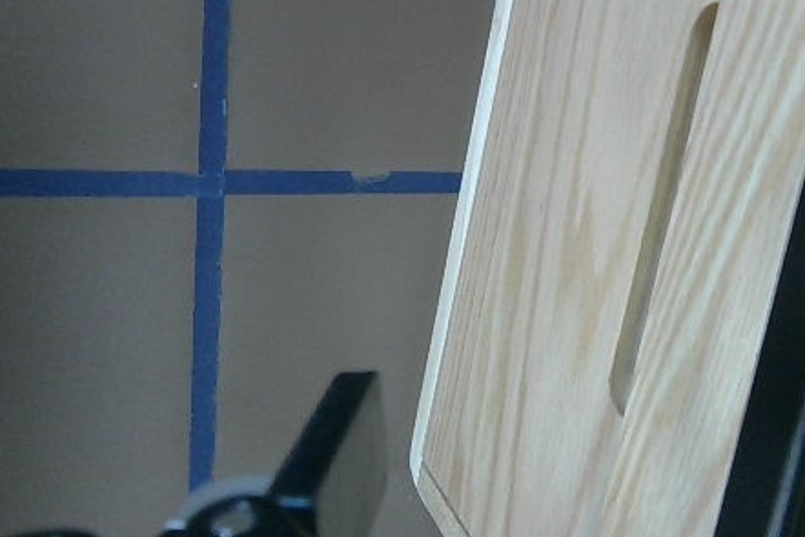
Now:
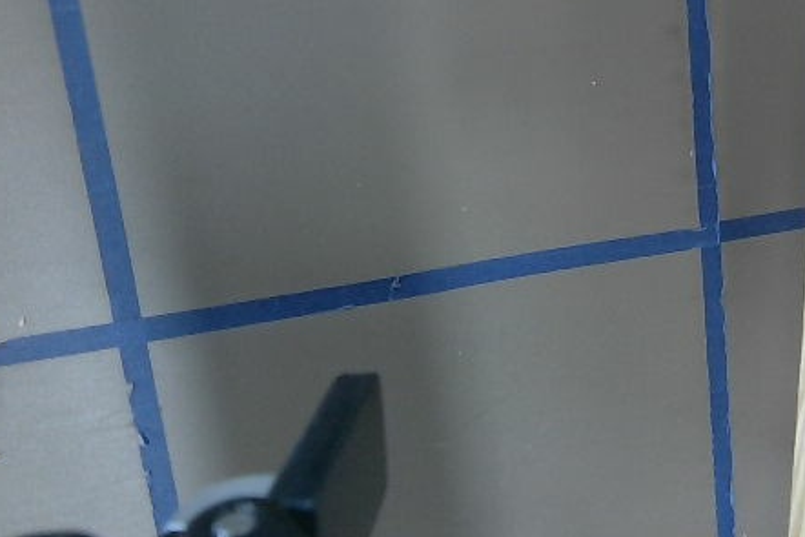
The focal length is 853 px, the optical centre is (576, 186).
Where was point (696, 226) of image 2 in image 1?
[194, 171]
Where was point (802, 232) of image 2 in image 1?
[330, 198]
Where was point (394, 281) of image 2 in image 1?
out of view
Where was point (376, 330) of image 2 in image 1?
out of view
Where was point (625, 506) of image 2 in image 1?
[62, 490]
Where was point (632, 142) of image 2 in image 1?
[116, 57]
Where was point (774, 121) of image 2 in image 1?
[309, 67]
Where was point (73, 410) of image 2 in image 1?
out of view
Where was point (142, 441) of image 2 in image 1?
out of view
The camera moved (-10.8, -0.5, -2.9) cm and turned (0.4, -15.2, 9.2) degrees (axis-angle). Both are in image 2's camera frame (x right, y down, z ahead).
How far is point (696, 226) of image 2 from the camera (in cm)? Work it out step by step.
Same point in image 1: (194, 171)
Lens distortion: small
Corrected for the turn = (194, 171) rotated by (-0.4, 15.2, -9.2) degrees = (444, 217)
Shift in x = 444 - 696 = -252 px
Pixels from centre = 444 - 576 = -132 px
Depth = (focal length × move right - pixels from centre × move ahead) / shift = (853 × (-10.8) - (-132) × (-2.9)) / (-252) = (-9212.4 - 382.8) / (-252) = -9595.2 / (-252) = 38.1 cm
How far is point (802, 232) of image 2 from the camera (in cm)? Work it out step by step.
Same point in image 1: (330, 198)
Lens distortion: small
Corrected for the turn = (330, 198) rotated by (-0.4, 15.2, -9.2) degrees = (567, 223)
Shift in x = 567 - 802 = -235 px
Pixels from centre = 567 - 576 = -9 px
Depth = (focal length × move right - pixels from centre × move ahead) / shift = (853 × (-10.8) - (-9) × (-2.9)) / (-235) = (-9212.4 - 26.1) / (-235) = -9238.5 / (-235) = 39.3 cm
